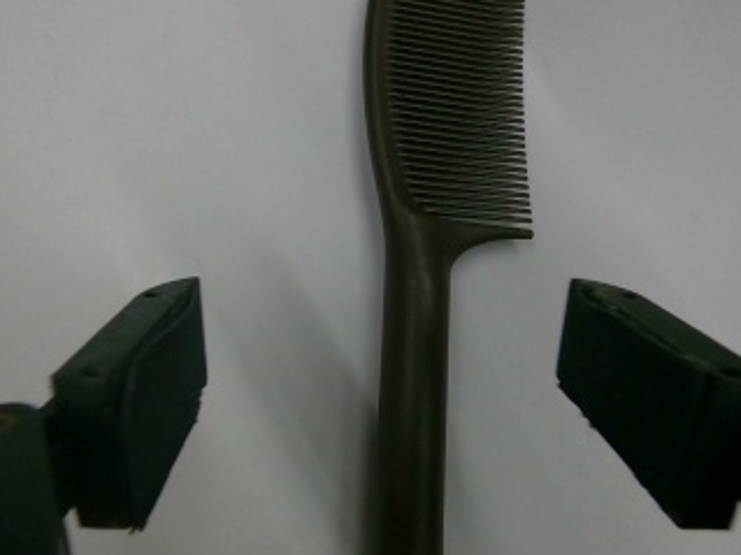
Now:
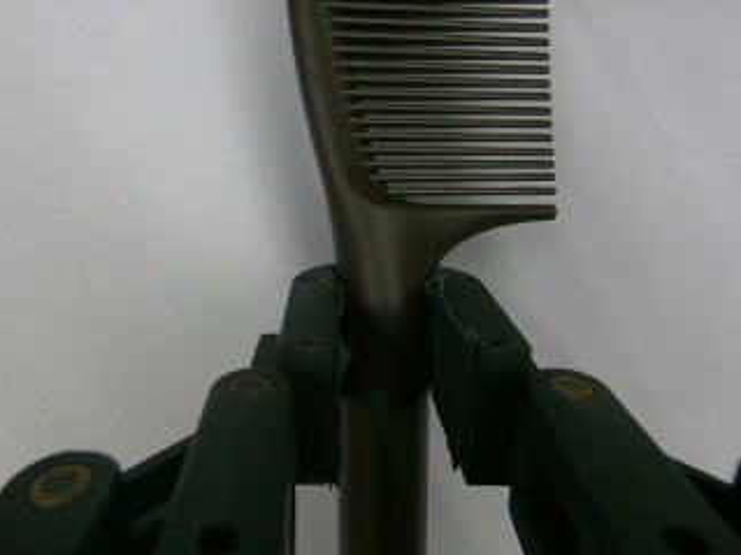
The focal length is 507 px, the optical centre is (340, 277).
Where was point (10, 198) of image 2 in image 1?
[107, 202]
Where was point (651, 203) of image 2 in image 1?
[630, 239]
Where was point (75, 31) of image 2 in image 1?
[178, 75]
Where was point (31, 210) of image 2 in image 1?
[123, 213]
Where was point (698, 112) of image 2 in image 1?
[661, 172]
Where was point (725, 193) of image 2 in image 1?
[686, 235]
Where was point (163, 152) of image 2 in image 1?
[242, 173]
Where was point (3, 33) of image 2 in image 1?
[119, 73]
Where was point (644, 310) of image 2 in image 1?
hidden
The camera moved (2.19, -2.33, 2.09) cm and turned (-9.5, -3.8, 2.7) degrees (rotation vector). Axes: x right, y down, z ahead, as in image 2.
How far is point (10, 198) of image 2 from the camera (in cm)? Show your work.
In image 1: (107, 202)
Lens distortion: small
With the camera's turn undone = (107, 202) rotated by (9.5, 3.8, -2.7) degrees = (134, 127)
Disparity in x = 134 - 10 = 124 px
Pixels from centre = 134 - 340 = -206 px
Depth = (focal length * move right - pixels from centre * move ahead) / disparity = (507 * 2.19 - (-206) * 2.09) / 124 = (1110.33 - (-430.54)) / 124 = 1540.87 / 124 = 12.4 cm
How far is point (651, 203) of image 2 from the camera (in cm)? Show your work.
In image 1: (630, 239)
Lens distortion: small
With the camera's turn undone = (630, 239) rotated by (9.5, 3.8, -2.7) degrees = (682, 133)
Disparity in y = 133 - 203 = -70 px
Pixels from centre = 133 - 277 = -144 px
Depth = (focal length * move down - pixels from centre * move ahead) / disparity = (507 * (-2.33) - (-144) * 2.09) / (-70) = (-1181.31 - (-300.96)) / (-70) = -880.35 / (-70) = 12.6 cm
